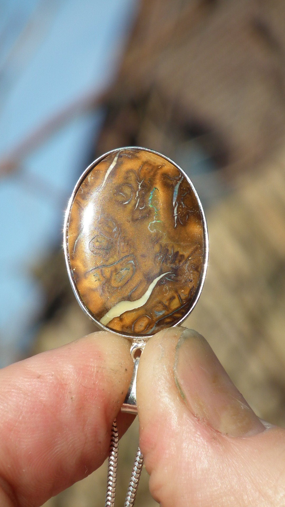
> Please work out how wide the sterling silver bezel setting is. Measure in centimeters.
Probably around 2.3 cm.
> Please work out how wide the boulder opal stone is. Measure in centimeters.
Probably around 2.2 cm.
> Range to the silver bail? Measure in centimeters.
Around 9.8 cm.
